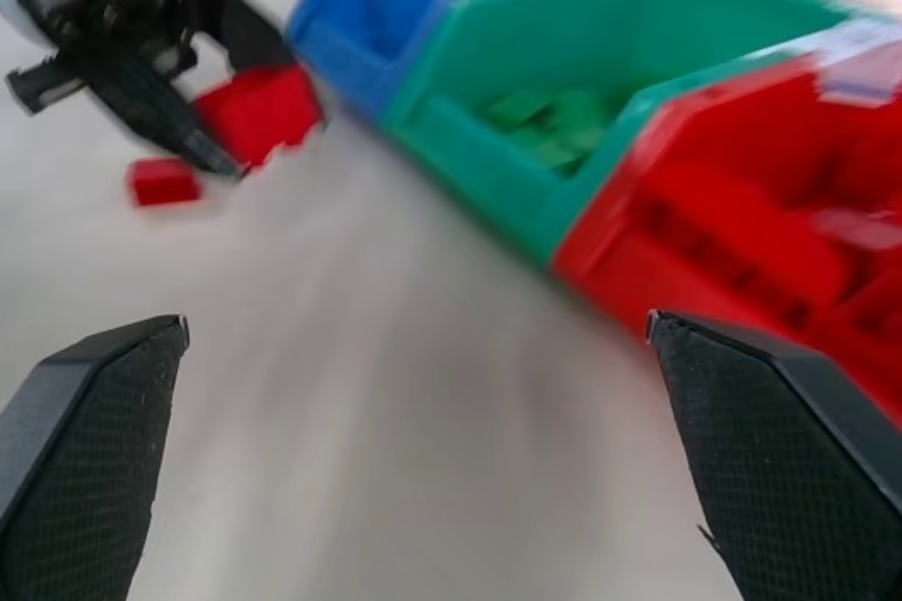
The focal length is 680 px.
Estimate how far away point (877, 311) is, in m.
0.186
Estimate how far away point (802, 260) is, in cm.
18.4
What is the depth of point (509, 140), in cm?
28.5
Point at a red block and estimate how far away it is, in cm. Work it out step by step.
Position in the image: (267, 110)
Opposite edges: (221, 138), (310, 84)
Size in pixels = sqrt((310 - 221)**2 + (138 - 84)**2) = 104 px
True size ~ 3.4 cm
Depth = focal length * true size / size in pixels = 680 * 3.4 / 104 = 22.2 cm
